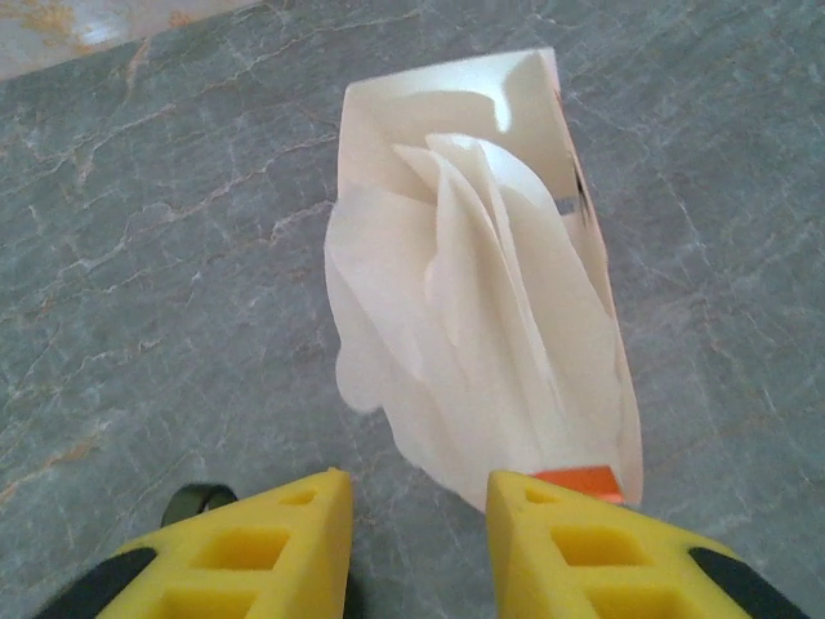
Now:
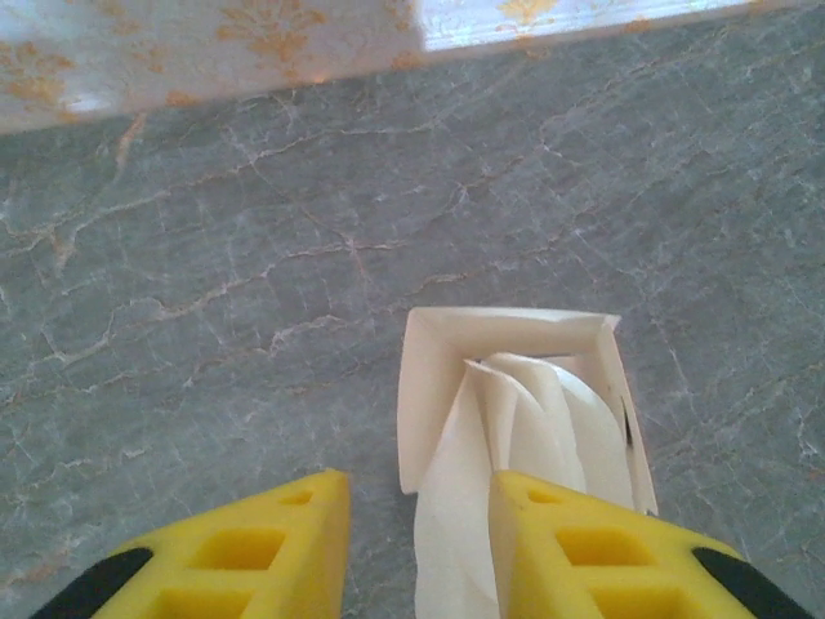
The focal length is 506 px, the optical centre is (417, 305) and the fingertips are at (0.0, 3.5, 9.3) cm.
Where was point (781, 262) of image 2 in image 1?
[804, 100]
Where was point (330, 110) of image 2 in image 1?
[321, 10]
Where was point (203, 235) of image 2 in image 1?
[206, 140]
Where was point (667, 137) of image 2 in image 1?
out of view
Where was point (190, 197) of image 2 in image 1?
[193, 108]
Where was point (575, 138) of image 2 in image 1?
[569, 3]
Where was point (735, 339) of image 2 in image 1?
[752, 185]
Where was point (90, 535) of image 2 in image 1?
[115, 419]
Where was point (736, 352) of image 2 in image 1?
[754, 198]
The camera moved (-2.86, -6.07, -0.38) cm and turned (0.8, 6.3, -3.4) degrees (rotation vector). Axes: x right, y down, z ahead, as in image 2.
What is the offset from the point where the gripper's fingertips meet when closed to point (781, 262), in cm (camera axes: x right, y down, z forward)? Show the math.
Match in image 1: (804, 100)
Lens distortion: small
With the camera's turn undone = (804, 100) rotated by (-0.8, -6.3, 3.4) degrees = (731, 143)
Parallax in y = 143 − 262 = -119 px
Pixels from centre = 143 − 305 = -162 px
Depth = (focal length × move down − pixels from centre × move ahead) ÷ parallax = (506 × (-6.07) − (-162) × (-0.38)) ÷ (-119) = (-3071.42 − 61.56) ÷ (-119) = -3132.98 ÷ (-119) = 26.3 cm
Right of the camera ≈ 19.2 cm
Down from the camera ≈ -2.3 cm
From the fingertips = (right, down, depth) − fingertips = (19.2, -2.3, 26.3) − (0.0, 3.5, 9.3) = (19.2, -5.8, 17.0) cm
If I closed now, would that point be between the fingertips? no
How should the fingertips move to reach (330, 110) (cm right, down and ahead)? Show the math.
Match in image 1: (321, 10)
Lens distortion: small
With the camera's turn undone = (321, 10) rotated by (-0.8, -6.3, 3.4) degrees = (281, 5)
Parallax in y = 5 − 110 = -105 px
Pixels from centre = 5 − 305 = -300 px
Depth = (focal length × move down − pixels from centre × move ahead) ÷ parallax = (506 × (-6.07) − (-300) × (-0.38)) ÷ (-105) = (-3071.42 − 114) ÷ (-105) = -3185.42 ÷ (-105) = 30.3 cm
Right of the camera ≈ -5.3 cm
Down from the camera ≈ -11.8 cm
From the fingertips = (right, down, depth) − fingertips = (-5.3, -11.8, 30.3) − (0.0, 3.5, 9.3) = (-5.3, -15.3, 21.0) cm
If I closed now, would that point be between the fingertips? no
